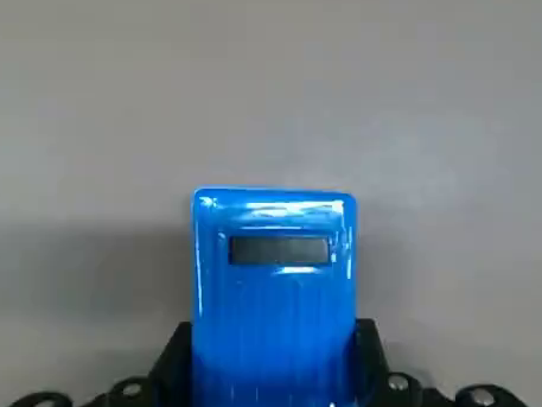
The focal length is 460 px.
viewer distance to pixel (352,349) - 5.4 inches
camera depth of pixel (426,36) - 6.6 inches
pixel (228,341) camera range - 5.4 inches
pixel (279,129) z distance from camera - 6.7 inches
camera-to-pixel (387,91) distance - 6.6 inches
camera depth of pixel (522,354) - 6.5 inches
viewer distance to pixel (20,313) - 6.9 inches
